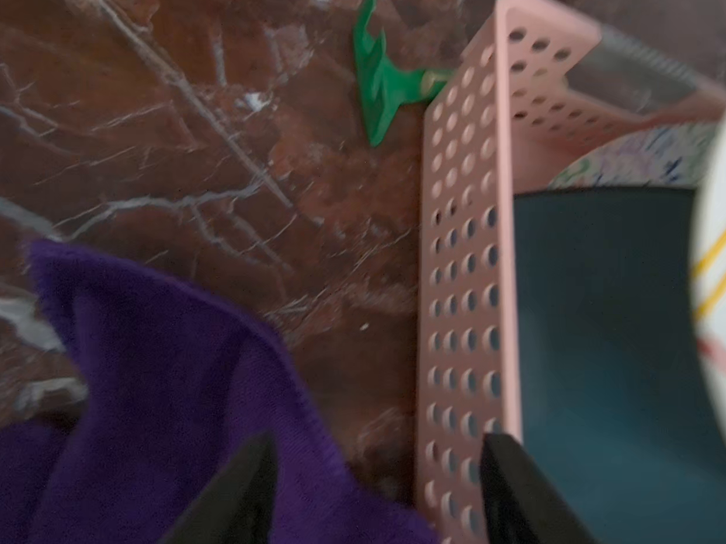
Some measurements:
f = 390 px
Along the tool axis, the purple cloth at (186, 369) sits beyond the tool tip by 2.2in.
The lateral correction needed for the purple cloth is to the left.
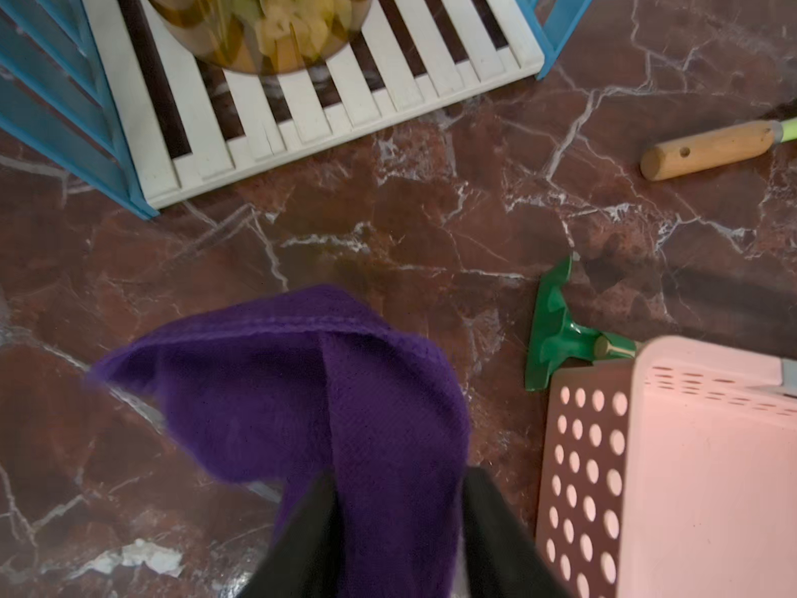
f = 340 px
Along the tool axis, the pink perforated basket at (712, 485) sits beyond the tool tip by 2.9in.
The lateral correction needed for the pink perforated basket is to the right.
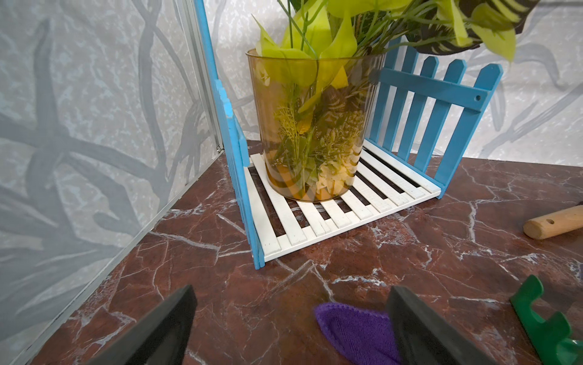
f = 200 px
Along the tool axis, the purple cloth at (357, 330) sits beyond the tool tip by 1.5in.
The lateral correction needed for the purple cloth is to the right.
